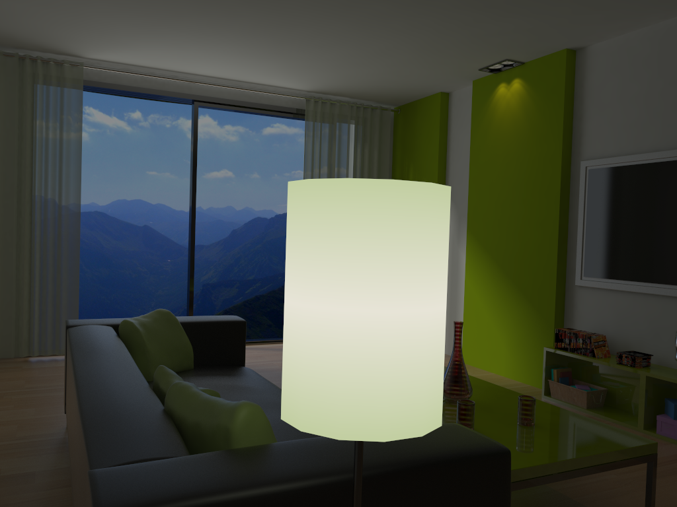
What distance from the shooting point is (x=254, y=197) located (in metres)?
12.1

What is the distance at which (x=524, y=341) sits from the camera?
15.7 ft

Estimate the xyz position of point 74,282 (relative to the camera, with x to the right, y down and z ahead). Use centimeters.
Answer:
(-233, 25, 517)

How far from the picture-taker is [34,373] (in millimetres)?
4591

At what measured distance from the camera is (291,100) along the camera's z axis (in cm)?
613

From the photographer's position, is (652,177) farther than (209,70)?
No

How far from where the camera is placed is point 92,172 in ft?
36.1

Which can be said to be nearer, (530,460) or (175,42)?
(530,460)

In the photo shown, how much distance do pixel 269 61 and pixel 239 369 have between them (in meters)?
2.84

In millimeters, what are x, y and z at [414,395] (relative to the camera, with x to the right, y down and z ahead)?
(117, 219, 905)

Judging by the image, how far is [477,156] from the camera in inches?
211

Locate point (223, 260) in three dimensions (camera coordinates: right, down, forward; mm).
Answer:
(-2353, 142, 12029)

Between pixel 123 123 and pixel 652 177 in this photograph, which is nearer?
pixel 652 177

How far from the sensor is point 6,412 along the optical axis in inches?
142

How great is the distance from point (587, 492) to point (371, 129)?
452 cm

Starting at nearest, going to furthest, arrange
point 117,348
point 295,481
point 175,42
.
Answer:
point 295,481 < point 117,348 < point 175,42

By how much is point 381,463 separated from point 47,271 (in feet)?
14.9

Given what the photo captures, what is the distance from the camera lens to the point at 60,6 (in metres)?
3.95

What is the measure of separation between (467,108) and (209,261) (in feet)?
24.8

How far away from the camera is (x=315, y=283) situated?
903mm

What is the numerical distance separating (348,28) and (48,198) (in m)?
2.93

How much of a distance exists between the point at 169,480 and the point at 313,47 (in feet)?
13.1

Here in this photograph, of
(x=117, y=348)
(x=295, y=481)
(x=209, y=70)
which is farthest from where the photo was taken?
(x=209, y=70)
